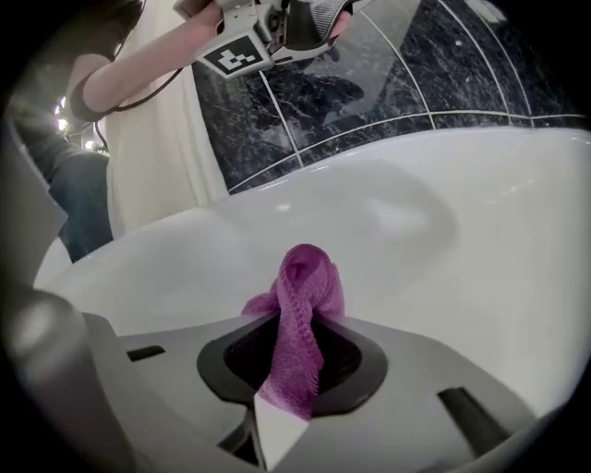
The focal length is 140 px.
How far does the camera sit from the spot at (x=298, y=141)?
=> The spot at (x=298, y=141) is at a depth of 0.204 meters.
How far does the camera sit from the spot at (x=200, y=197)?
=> The spot at (x=200, y=197) is at a depth of 0.214 meters.
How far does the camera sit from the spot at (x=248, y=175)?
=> The spot at (x=248, y=175) is at a depth of 0.251 meters.
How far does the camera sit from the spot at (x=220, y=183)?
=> The spot at (x=220, y=183) is at a depth of 0.240 meters.
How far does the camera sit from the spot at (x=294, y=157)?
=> The spot at (x=294, y=157) is at a depth of 0.218 meters.
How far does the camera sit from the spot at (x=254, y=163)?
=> The spot at (x=254, y=163) is at a depth of 0.237 meters.
